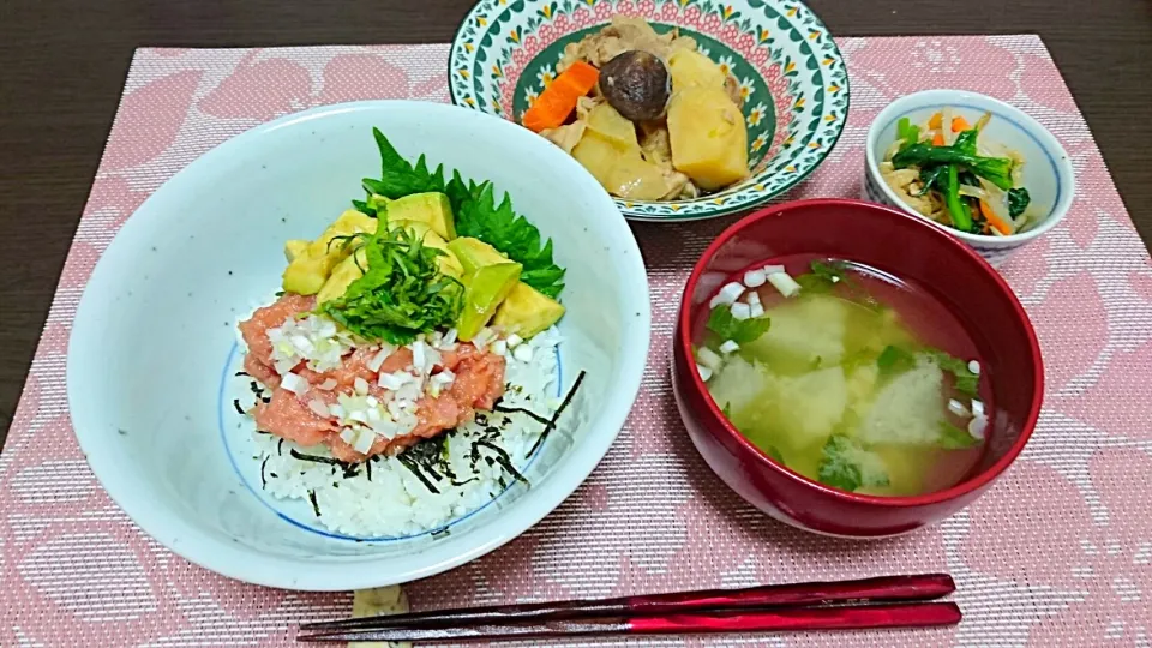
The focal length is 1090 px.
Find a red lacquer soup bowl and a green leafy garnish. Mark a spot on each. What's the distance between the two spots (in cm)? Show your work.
Red lacquer soup bowl: pixel (906, 264), depth ≈ 39.7 cm
Green leafy garnish: pixel (468, 213), depth ≈ 40.2 cm
Gap in the image plane ≈ 16.1 cm
Depth gap = 40.2 - 39.7 = 0.5 cm
Straight-line distance = √(gap in the image plane² + depth gap²) = √(16.1² + 0.5²) = 16.1 cm
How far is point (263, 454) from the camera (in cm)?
37.8
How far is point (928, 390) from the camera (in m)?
0.38
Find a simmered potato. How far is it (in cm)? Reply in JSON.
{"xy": [708, 136], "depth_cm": 43.6}
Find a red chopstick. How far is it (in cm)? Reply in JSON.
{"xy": [675, 603], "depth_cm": 34.6}
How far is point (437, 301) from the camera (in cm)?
37.0
